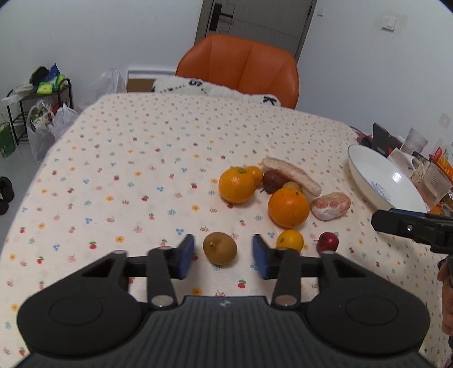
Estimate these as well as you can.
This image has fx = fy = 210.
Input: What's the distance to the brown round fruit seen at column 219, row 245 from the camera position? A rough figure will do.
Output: 16 cm
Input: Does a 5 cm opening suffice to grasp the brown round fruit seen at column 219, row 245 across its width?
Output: Yes
